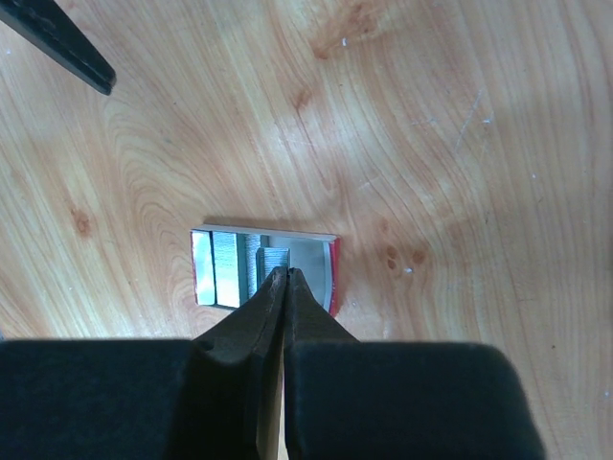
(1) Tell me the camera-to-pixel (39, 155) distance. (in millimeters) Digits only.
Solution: 202
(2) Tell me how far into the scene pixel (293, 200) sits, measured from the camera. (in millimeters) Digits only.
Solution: 162
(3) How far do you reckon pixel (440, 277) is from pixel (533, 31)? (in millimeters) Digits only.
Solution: 91
